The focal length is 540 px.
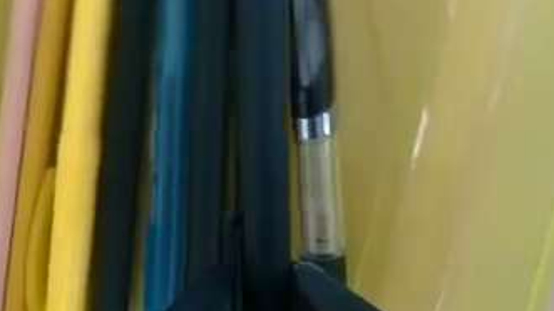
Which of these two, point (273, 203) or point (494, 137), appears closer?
point (273, 203)

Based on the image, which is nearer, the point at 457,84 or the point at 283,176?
the point at 283,176

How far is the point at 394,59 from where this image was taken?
149mm

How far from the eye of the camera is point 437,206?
0.502 feet

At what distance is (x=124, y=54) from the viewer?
0.137 meters

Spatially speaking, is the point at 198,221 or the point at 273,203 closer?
the point at 273,203

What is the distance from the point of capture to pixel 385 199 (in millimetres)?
151

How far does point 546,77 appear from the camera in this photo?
0.503 feet

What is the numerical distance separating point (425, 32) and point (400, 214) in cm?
4.8

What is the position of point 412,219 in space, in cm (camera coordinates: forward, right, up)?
(15.3, 3.6, -1.8)

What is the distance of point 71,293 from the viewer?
0.450ft

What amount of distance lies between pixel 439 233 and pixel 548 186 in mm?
31

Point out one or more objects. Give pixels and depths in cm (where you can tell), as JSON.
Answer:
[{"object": "yellow pen", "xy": [86, 107], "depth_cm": 13.6}, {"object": "blue pen", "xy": [171, 107], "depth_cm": 13.6}, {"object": "clear-barrelled pen", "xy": [317, 124]}, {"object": "slim black pen", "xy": [256, 107], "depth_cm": 9.9}, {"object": "wood-tan pencil", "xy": [42, 114], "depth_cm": 13.8}]

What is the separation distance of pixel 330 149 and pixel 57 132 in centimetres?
7.2

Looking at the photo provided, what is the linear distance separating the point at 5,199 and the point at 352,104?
0.317ft

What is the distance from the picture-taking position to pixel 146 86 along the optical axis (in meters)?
0.140

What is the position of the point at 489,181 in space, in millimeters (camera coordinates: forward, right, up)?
(154, 57, -7)

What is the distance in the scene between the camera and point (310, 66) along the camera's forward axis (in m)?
0.134
